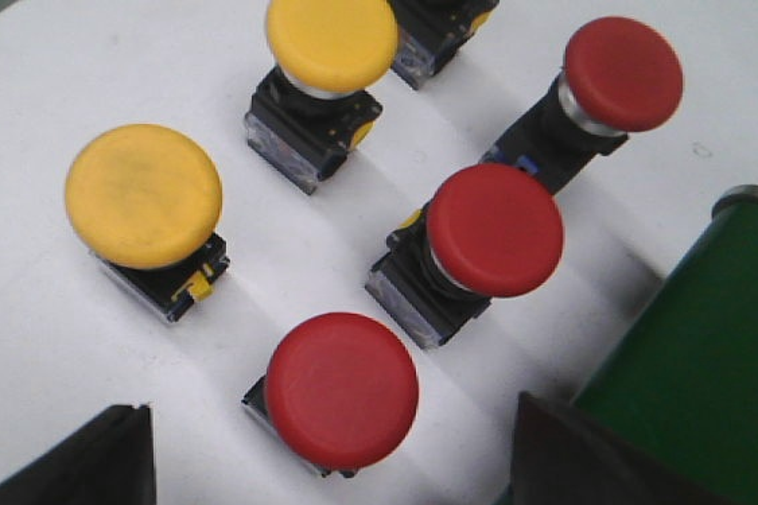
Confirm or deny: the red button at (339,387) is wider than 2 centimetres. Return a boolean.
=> True
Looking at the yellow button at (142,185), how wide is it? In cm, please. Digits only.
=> 3.7
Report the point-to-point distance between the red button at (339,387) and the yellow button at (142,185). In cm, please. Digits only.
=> 7.0
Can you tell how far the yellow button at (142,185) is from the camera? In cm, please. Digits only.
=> 16.5
